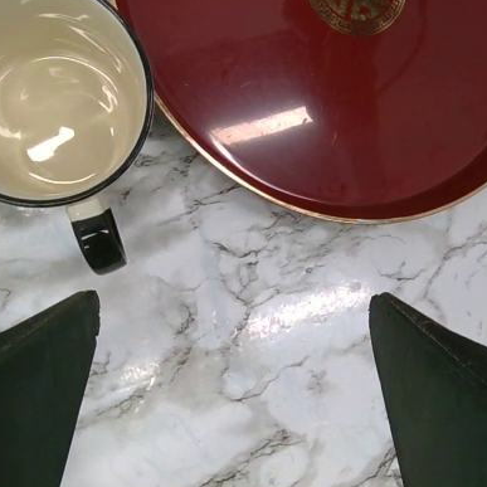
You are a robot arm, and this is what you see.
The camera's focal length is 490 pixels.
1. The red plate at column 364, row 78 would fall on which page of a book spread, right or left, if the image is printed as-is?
right
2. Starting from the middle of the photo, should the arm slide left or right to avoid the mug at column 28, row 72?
right
